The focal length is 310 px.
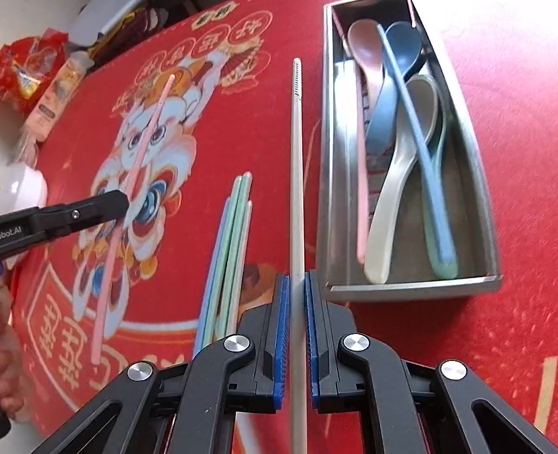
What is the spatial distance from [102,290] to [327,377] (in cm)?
32.0

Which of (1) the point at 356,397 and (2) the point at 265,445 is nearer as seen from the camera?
(1) the point at 356,397

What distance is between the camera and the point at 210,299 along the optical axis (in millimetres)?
230

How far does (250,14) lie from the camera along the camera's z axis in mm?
392

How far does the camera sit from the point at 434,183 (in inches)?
6.35

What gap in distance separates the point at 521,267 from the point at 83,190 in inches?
21.01

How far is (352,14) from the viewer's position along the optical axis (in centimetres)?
25.1

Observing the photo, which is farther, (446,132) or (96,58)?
(96,58)

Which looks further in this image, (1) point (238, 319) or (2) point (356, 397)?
(1) point (238, 319)

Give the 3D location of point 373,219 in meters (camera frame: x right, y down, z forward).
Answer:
(0.058, -0.004, 0.182)

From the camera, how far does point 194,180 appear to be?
0.966 ft

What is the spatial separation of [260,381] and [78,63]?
102.1 centimetres

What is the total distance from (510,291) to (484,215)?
58 millimetres

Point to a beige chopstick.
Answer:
[296,177]

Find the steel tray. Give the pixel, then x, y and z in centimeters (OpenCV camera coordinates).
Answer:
[491,272], at (10.1, 2.3, 12.1)

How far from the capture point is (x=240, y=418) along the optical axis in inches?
7.45

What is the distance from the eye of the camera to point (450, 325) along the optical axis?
6.09 inches

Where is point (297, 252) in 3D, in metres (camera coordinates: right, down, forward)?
(0.008, 0.011, 0.134)

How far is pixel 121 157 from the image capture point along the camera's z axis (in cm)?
38.7
